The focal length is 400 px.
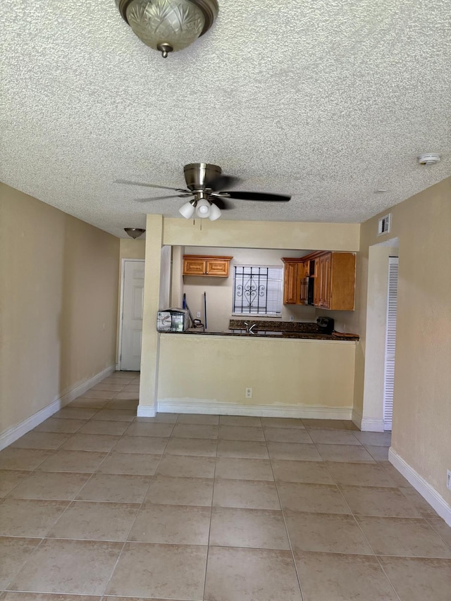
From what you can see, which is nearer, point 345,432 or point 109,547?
point 109,547

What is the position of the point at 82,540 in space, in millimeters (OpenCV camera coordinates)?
(-848, 1417, 2357)

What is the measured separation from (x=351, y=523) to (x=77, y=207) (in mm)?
3987

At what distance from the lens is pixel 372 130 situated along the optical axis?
220cm

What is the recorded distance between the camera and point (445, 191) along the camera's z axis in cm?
292

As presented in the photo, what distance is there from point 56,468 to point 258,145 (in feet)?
9.77

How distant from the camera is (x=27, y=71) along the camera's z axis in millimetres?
1709

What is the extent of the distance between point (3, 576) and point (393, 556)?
2128mm

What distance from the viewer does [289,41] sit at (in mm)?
1446

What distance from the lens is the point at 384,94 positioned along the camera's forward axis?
1798 mm

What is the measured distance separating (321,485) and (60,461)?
2.22 m

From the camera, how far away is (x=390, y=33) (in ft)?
4.55

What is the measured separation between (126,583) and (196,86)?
2.43 metres

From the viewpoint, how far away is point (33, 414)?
14.0ft

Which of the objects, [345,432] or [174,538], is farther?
[345,432]

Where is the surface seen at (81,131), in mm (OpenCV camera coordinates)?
(-845, -992, 2338)

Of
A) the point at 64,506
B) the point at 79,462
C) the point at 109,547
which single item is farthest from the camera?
the point at 79,462

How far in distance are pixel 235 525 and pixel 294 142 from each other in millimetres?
2437

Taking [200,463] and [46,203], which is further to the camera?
[46,203]

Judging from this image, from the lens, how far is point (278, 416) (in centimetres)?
496

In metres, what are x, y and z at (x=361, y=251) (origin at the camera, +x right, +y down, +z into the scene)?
(1.63, -0.59, 4.80)

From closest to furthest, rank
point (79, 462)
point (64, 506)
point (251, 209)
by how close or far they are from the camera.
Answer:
point (64, 506) → point (79, 462) → point (251, 209)

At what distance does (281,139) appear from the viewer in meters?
2.38
